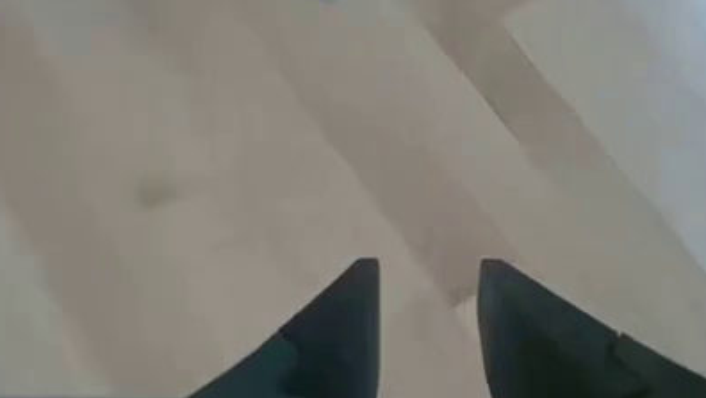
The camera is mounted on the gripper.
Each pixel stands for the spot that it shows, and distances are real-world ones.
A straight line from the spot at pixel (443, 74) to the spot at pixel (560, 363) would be twenty-six centimetres long.
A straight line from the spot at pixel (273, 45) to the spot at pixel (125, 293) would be fourteen centimetres long.
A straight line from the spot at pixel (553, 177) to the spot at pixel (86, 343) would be twenty-three centimetres long.
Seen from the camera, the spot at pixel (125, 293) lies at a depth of twenty-four centimetres.
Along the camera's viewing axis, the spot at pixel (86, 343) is twenty-three centimetres out.
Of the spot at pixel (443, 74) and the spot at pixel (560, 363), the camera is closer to the spot at pixel (560, 363).
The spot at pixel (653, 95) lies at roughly thirty-three centimetres from the camera.
